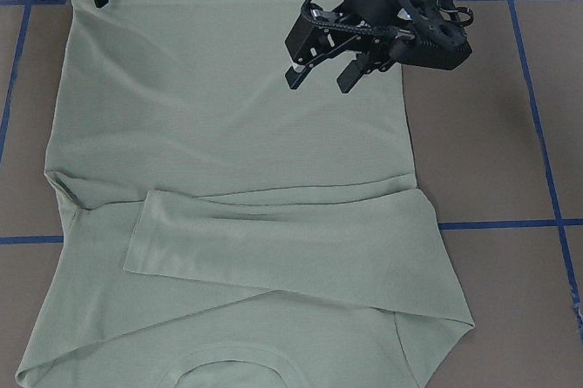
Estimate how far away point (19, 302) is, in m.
0.781
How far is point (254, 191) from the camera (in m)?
0.849
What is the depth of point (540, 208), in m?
0.869
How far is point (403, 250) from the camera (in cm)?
82.0
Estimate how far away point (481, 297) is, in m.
0.810
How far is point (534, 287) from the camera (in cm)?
81.5
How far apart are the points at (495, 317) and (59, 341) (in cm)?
55.9
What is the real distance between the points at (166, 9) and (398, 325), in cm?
61.1
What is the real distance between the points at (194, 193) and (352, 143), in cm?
23.9
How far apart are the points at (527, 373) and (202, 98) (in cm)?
59.2
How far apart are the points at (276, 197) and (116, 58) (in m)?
0.340
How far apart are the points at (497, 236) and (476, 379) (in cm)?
19.7
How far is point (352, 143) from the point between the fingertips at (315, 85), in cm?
21.3
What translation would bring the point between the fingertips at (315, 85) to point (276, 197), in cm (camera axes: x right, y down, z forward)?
-5.6, 13.9, 15.5
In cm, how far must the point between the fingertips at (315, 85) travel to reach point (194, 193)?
27.1
